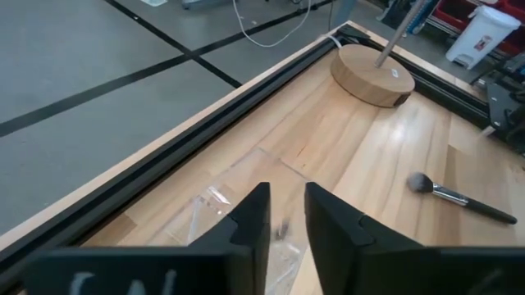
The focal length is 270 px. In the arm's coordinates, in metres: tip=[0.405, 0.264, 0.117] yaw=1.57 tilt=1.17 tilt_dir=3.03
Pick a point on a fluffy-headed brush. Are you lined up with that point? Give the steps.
Fluffy-headed brush: at (455, 195)
Spot straight below the gripper: (234, 294)
Offset right in the picture ≈ 0.256 m
Offset up in the picture ≈ 0.125 m
Picture right, in the arm's axes = (cos(yaw), sin(yaw)) = (cos(1.57), sin(1.57)) = (0.001, 1.000)
Picture up, in the arm's axes = (-sin(yaw), cos(yaw)) = (-1.000, 0.001)
Move = offset right × picture right + offset up × picture up = 0.256 × (0.001, 1.000) + 0.125 × (-1.000, 0.001) = (-0.125, 0.256) m
New position = tip + move = (0.405, 0.264) + (-0.125, 0.256) = (0.280, 0.520) m
Distance to move = √((-0.125)² + 0.256²) = 0.285 m
Lined up (within 0.02 m)? 0.285 ≥ 0.02, so no
